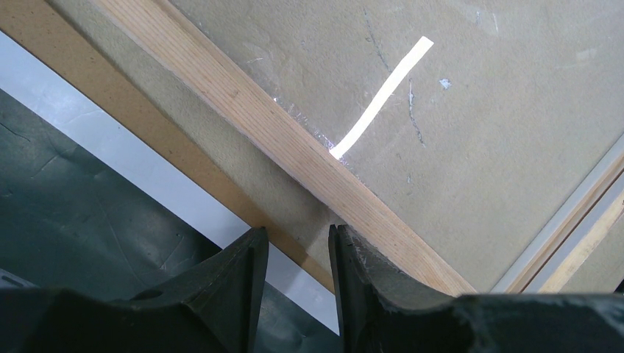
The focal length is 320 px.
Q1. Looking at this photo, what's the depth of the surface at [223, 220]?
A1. That's 14.2 cm.

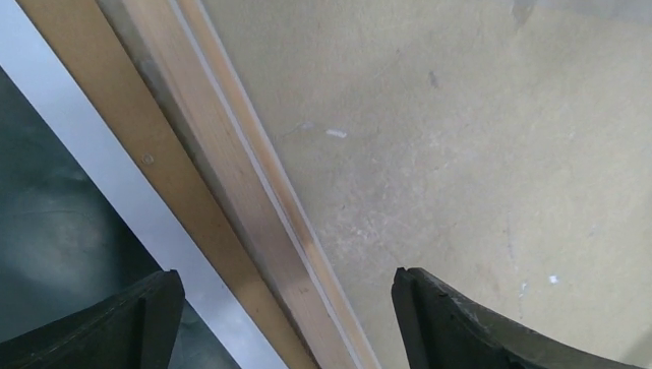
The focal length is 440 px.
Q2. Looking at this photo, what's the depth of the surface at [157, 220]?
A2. That's 17.0 cm.

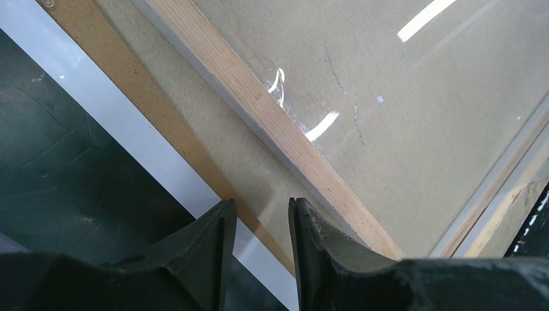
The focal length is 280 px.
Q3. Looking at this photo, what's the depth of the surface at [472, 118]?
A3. That's 22.6 cm.

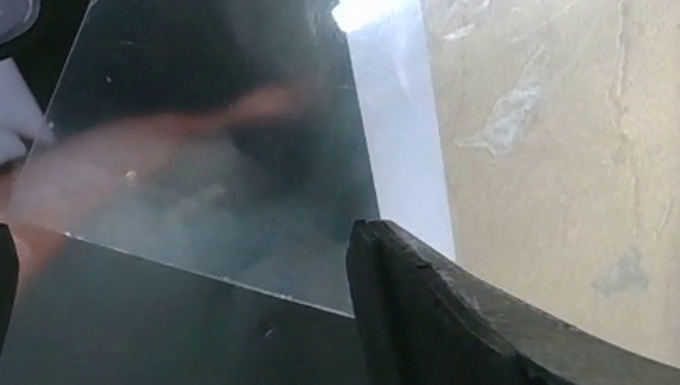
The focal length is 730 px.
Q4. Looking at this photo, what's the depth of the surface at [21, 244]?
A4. That's 15.9 cm.

